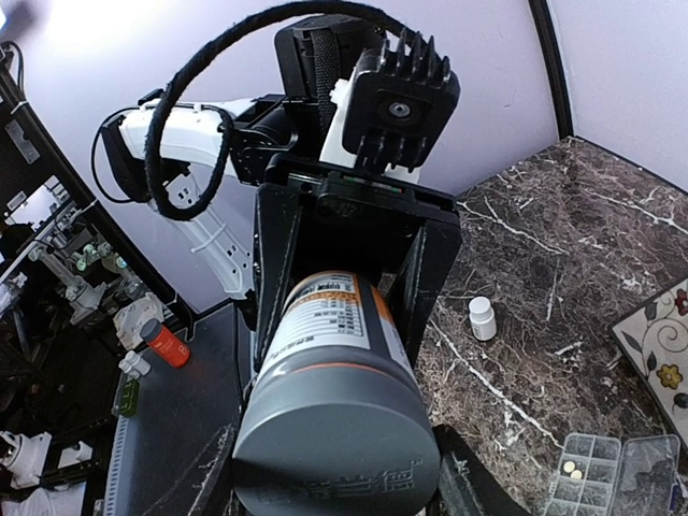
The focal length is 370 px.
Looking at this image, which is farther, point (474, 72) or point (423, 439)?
point (474, 72)

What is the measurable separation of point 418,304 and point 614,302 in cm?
42.6

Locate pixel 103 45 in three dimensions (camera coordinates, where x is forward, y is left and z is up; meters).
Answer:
(0.487, 0.407, 0.376)

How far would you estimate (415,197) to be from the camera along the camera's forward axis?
0.594 feet

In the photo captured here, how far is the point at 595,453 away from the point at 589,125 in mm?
702

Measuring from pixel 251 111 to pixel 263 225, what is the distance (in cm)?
17.3

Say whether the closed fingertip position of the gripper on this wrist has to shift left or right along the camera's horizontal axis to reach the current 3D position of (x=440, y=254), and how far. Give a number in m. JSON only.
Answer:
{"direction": "right", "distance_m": 0.047}

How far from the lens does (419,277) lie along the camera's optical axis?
154 millimetres

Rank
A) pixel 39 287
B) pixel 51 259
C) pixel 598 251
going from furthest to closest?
pixel 39 287
pixel 51 259
pixel 598 251

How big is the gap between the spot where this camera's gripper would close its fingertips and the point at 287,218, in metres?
0.096

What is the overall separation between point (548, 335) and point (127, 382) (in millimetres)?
843

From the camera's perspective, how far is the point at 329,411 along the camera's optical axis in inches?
2.81

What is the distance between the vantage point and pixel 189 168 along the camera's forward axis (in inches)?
17.91

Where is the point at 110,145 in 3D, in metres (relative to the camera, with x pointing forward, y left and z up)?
(0.362, 0.261, 0.132)

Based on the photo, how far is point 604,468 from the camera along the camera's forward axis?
27.0 cm

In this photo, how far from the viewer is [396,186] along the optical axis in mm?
178

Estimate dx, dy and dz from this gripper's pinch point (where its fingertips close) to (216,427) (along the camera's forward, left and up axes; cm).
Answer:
(45.8, 19.6, -22.9)

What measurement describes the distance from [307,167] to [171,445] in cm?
60.2

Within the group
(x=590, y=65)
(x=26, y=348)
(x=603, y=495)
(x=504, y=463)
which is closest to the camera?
(x=603, y=495)

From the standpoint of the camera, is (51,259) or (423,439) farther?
(51,259)

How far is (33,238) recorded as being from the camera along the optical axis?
26.51 inches

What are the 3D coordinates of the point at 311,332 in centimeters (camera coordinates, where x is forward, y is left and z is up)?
(10.2, 0.6, -2.1)

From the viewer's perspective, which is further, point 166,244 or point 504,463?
point 166,244

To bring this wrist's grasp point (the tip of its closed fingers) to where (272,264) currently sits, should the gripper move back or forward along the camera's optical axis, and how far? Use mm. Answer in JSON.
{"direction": "forward", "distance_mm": 56}

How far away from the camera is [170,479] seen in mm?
497

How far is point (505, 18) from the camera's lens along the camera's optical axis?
60.1 cm

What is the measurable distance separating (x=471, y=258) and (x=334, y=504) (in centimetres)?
56.7
